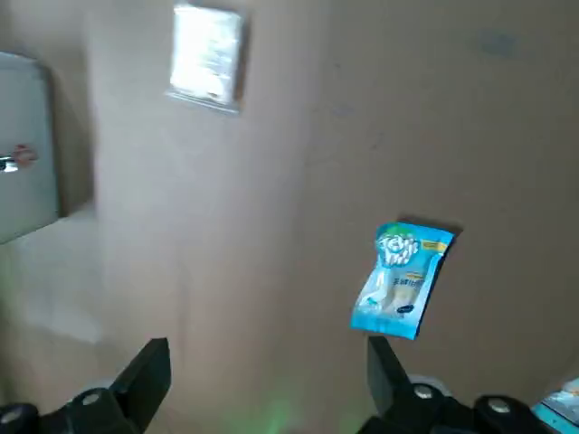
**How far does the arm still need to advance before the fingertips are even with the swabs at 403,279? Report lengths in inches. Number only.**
11.7

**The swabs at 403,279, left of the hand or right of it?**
right

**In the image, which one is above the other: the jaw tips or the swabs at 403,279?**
the swabs at 403,279

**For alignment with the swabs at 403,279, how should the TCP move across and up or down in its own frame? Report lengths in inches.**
6.1 to the right, 2.4 down

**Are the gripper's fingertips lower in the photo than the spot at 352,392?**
no

